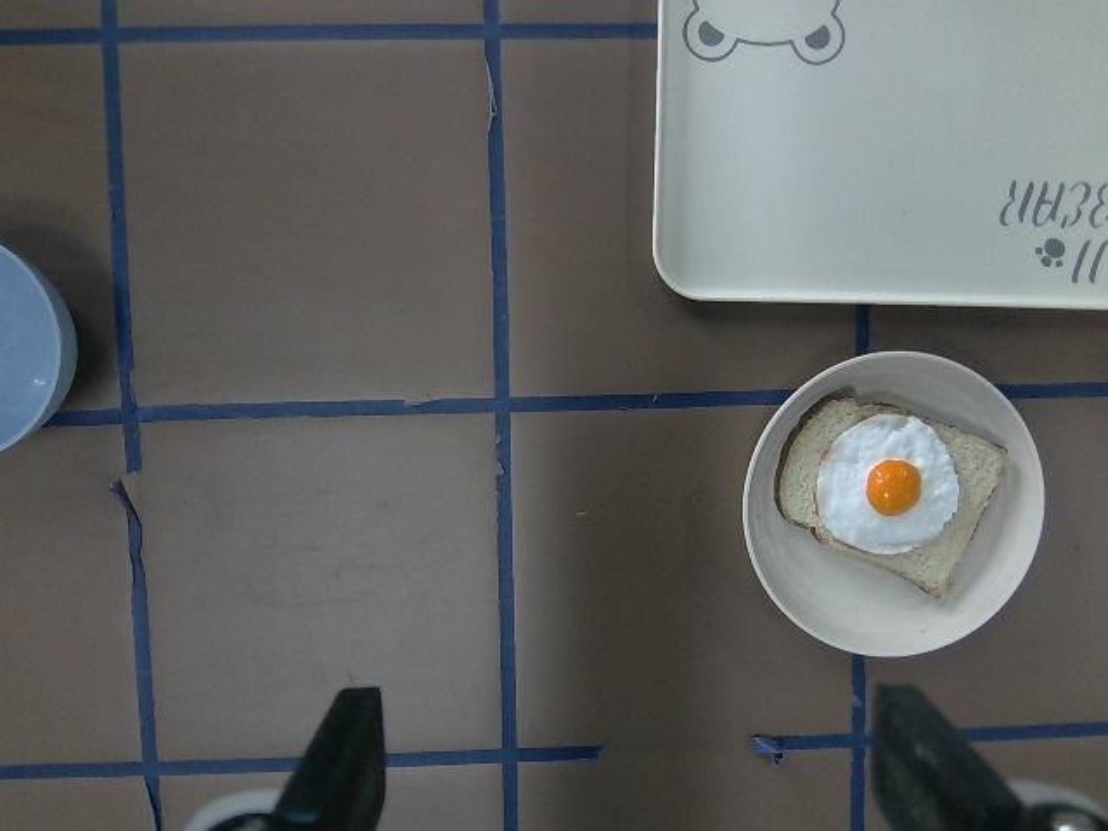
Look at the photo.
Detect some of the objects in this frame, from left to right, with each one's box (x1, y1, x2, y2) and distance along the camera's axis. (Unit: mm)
- light blue bowl: [0, 246, 78, 450], 497 mm
- white tray: [654, 0, 1108, 308], 524 mm
- white plate: [743, 351, 1044, 656], 537 mm
- bread slice: [776, 396, 1006, 599], 527 mm
- fried egg: [815, 414, 959, 554], 509 mm

